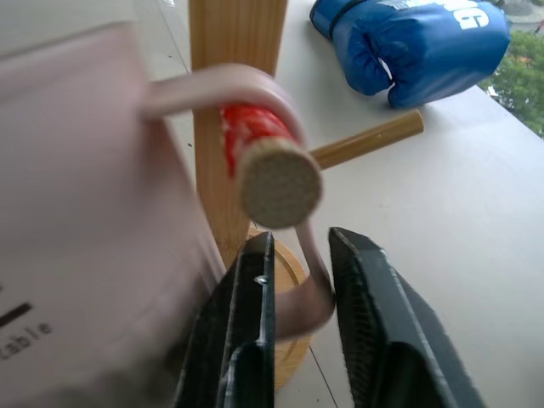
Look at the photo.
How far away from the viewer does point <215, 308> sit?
6.9 cm
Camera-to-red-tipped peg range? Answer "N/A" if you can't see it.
6.0 cm
